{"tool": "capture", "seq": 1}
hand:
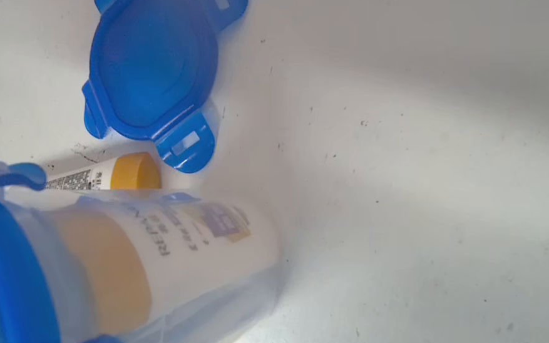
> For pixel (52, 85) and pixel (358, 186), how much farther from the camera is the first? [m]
0.075
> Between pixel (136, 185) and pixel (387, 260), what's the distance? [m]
0.130
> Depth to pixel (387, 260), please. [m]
0.193
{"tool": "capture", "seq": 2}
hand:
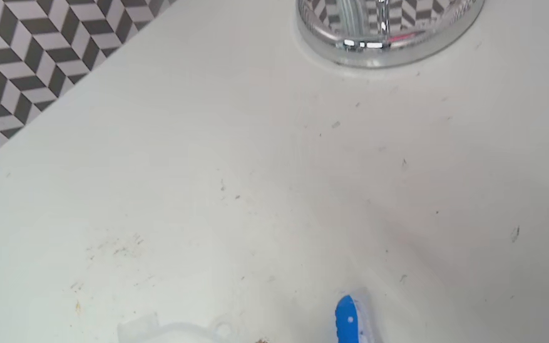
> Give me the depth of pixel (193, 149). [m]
0.354
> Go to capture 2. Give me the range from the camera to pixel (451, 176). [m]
0.304
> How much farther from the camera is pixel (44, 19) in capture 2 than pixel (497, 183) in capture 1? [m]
0.220
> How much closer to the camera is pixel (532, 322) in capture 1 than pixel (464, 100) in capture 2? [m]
0.156
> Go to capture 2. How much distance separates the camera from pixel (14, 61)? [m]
0.401
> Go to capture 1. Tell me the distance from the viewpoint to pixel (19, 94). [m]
0.286
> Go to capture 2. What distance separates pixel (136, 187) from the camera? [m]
0.345
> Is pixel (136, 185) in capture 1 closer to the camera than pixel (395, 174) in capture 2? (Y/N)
Y.
